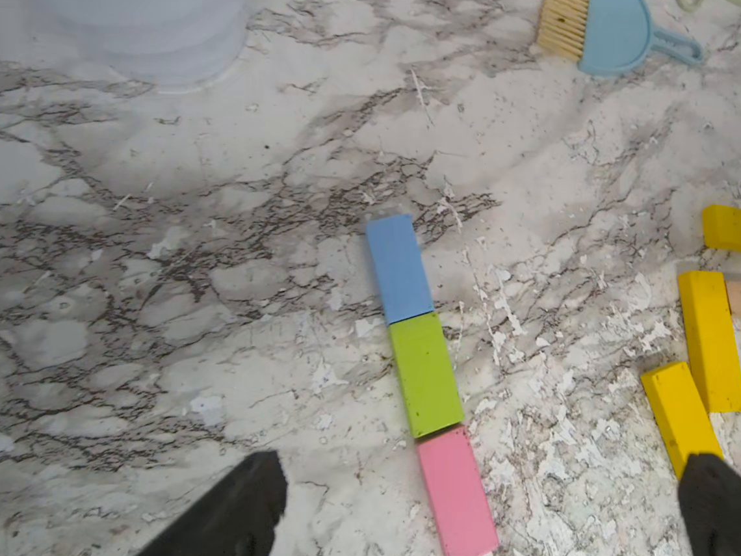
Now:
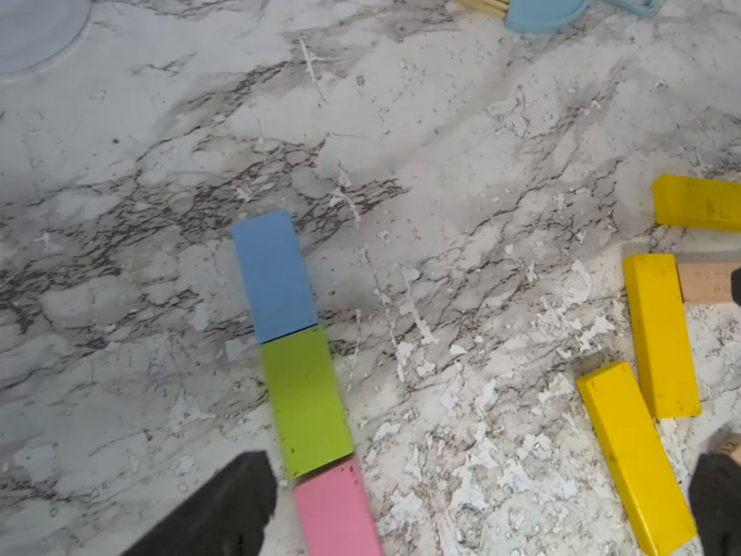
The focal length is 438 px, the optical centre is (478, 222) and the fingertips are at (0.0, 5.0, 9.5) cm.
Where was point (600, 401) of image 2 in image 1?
[663, 393]
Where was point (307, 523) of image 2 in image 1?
[427, 476]
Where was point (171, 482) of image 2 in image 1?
[314, 435]
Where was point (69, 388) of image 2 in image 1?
[233, 350]
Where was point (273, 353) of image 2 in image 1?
[399, 332]
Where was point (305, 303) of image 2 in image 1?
[424, 293]
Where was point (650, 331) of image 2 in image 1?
[703, 337]
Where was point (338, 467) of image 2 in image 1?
[453, 431]
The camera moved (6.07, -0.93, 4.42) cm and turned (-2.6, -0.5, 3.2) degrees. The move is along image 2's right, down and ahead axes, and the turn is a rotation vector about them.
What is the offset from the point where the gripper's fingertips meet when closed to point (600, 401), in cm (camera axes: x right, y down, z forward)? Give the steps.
Same point in image 1: (663, 393)
Lens distortion: small
Without the rotation = (663, 393) rotated by (2.6, 0.5, -3.2) degrees = (673, 361)
Shift in x = 673 − 600 = 73 px
Pixels from centre = 673 − 478 = 195 px
Depth = (focal length × move right − pixels from centre × move ahead) / shift = (438 × 6.07 − 195 × 4.42) / 73 = (2658.66 − 861.9) / 73 = 1796.76 / 73 = 24.6 cm
Right of the camera ≈ 6.9 cm
Down from the camera ≈ 9.4 cm
From the fingertips = (right, down, depth) − fingertips = (6.9, 9.4, 24.6) − (0.0, 5.0, 9.5) = (6.9, 4.4, 15.1) cm
Would closing now pinch that exact spot? no
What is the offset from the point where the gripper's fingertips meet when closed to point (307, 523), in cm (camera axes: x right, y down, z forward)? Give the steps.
Same point in image 1: (427, 476)
Lens distortion: small
Without the rotation = (427, 476) rotated by (2.6, 0.5, -3.2) degrees = (445, 452)
Shift in x = 445 − 307 = 138 px
Pixels from centre = 445 − 478 = -33 px
Depth = (focal length × move right − pixels from centre × move ahead) / shift = (438 × 6.07 − (-33) × 4.42) / 138 = (2658.66 − (-145.86)) / 138 = 2804.52 / 138 = 20.3 cm
Right of the camera ≈ -8.0 cm
Down from the camera ≈ 13.0 cm
From the fingertips = (right, down, depth) − fingertips = (-8.0, 13.0, 20.3) − (0.0, 5.0, 9.5) = (-8.0, 8.0, 10.8) cm
Would closing now pinch that exact spot? no
